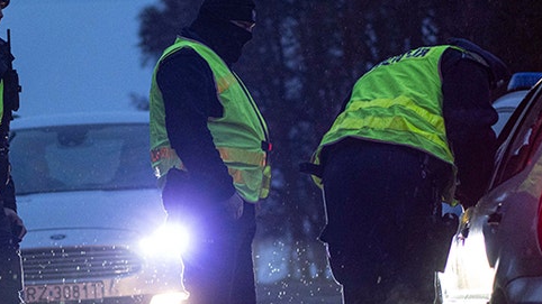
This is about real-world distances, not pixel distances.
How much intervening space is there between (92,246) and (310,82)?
92.3ft

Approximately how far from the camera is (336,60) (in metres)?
37.4

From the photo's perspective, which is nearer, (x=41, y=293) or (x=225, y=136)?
(x=225, y=136)

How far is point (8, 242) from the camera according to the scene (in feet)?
23.6

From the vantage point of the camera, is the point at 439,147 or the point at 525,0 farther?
the point at 525,0

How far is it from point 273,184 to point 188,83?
118 ft

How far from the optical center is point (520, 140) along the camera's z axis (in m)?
6.50

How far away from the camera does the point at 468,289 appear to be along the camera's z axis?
6.58m

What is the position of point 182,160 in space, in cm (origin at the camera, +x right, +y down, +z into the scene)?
(-35, 4, 747)

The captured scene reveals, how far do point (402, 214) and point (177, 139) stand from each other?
4.22 ft

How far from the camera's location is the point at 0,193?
7.27m

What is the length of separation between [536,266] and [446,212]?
290 cm

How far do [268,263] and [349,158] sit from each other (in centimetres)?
3842

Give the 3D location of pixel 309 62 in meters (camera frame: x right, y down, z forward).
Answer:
(0.80, -1.85, 39.23)

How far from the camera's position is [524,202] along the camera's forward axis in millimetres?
5557

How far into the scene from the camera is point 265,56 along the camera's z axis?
42.9 meters

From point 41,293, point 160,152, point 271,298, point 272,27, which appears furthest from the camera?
point 272,27

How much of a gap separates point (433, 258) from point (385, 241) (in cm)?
23

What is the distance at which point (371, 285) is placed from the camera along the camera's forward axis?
6572 mm

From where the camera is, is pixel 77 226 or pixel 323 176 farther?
pixel 77 226

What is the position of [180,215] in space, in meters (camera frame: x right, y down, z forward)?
(-0.36, 0.26, 7.58)

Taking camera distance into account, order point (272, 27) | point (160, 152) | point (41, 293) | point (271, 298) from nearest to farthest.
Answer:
point (160, 152) < point (41, 293) < point (271, 298) < point (272, 27)

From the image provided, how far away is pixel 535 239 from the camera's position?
5.43 metres
